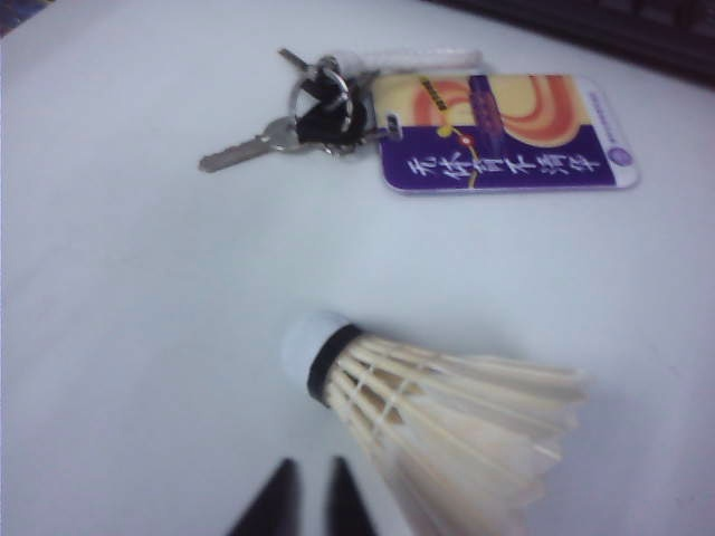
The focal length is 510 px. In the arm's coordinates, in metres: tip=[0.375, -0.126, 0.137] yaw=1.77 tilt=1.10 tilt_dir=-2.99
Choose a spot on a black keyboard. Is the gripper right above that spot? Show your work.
Black keyboard: pixel (668, 34)
Where the gripper would land: (310, 520)
Error right in the image ≈ 0.147 m
Error up in the image ≈ 0.205 m
Image right, in the arm's axes = (cos(yaw), sin(yaw)) = (cos(1.77), sin(1.77)) = (-0.198, 0.980)
Image up, in the arm's axes = (-sin(yaw), cos(yaw)) = (-0.980, -0.198)
Move = error right × image right + error up × image up = 0.147 × (-0.198, 0.980) + 0.205 × (-0.980, -0.198) = (-0.230, 0.103) m
Target = tip + move = (0.375, -0.126) + (-0.230, 0.103) = (0.145, -0.023) m
Distance to move = √((-0.230)² + 0.103²) = 0.252 m
Lined up (within 0.02 m)? 0.252 ≥ 0.02, so no
